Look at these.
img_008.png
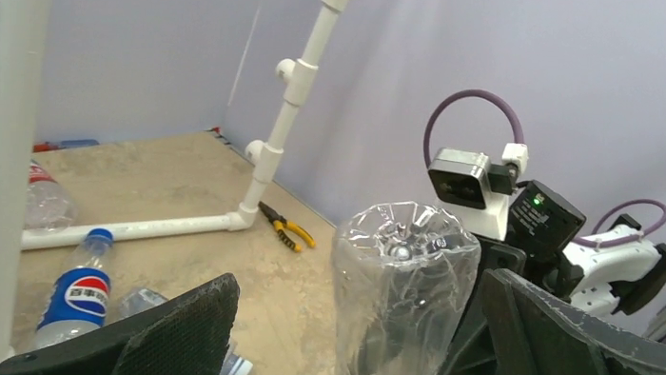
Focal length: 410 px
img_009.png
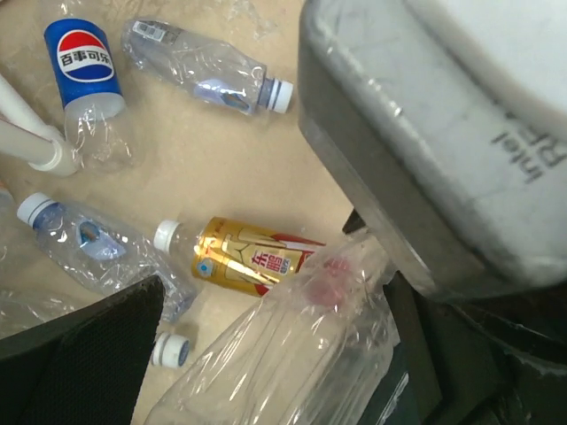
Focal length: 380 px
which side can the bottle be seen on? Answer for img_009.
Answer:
left
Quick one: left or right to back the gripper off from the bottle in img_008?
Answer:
right
